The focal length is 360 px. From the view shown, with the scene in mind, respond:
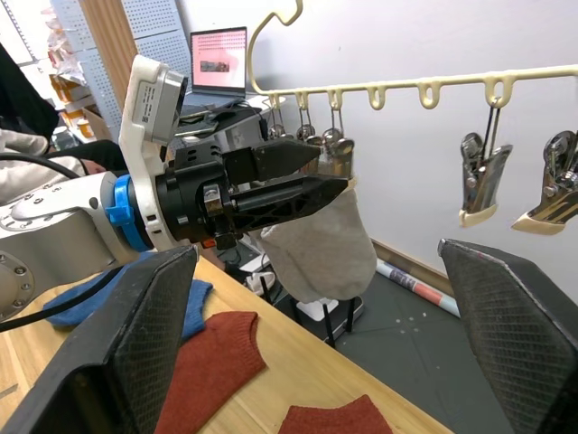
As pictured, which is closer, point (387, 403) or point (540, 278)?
point (540, 278)

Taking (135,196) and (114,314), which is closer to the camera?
(114,314)

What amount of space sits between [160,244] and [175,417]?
210mm

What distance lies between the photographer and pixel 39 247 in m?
0.203

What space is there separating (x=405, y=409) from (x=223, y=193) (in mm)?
264

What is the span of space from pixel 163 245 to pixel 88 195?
5.4 cm

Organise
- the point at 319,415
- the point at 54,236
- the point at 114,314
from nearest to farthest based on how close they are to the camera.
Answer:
the point at 114,314 < the point at 54,236 < the point at 319,415

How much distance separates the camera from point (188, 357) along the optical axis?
390 millimetres

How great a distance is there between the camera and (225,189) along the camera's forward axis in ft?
0.715

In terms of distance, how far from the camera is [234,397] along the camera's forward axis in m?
0.355

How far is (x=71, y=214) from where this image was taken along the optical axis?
8.05 inches

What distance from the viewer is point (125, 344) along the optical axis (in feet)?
0.202

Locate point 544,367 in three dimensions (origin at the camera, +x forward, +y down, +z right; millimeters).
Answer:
(63, 27, 46)

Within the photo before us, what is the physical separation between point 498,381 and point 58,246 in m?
0.225

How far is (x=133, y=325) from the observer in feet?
0.212

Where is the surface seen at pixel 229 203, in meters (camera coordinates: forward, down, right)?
(0.211, -0.007, -0.036)

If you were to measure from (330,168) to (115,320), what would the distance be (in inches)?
8.83

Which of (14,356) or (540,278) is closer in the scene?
(540,278)

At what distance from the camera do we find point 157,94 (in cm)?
19.6

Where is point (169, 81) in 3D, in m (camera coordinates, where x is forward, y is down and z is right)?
(0.197, -0.075, -0.067)

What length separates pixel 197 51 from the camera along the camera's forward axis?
1.410m

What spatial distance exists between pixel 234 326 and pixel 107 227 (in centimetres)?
24.3

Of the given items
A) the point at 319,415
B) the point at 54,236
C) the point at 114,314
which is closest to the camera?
the point at 114,314
